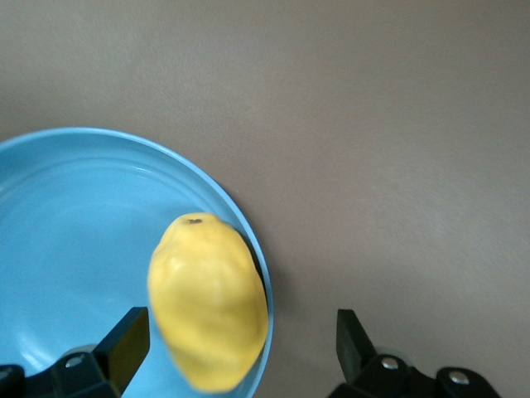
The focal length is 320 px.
Prompt: How far am I from the light-blue plate @ (74, 240), measured at the fingertips?
Response: The distance from the fingertips to the light-blue plate @ (74, 240) is 112 mm.

Prompt: How far am I from the potato @ (209, 298), measured at the fingertips?
Response: The distance from the fingertips to the potato @ (209, 298) is 31 mm.

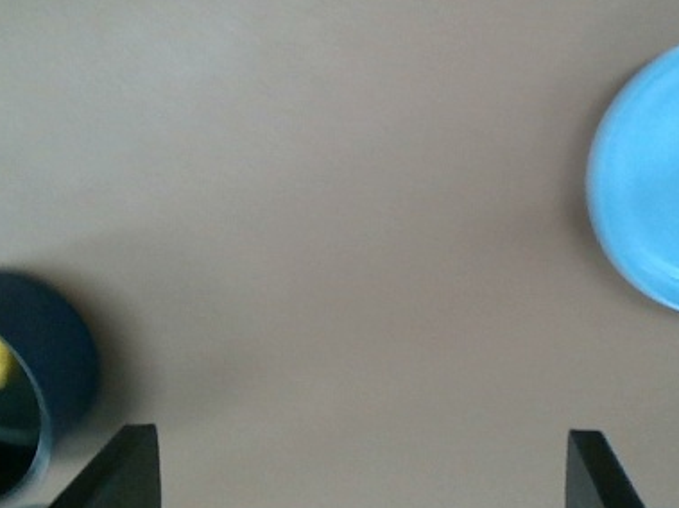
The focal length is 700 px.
Prompt: How far am I from the pot @ (51, 337), measured at the fingertips?
Response: The distance from the fingertips to the pot @ (51, 337) is 436 mm.

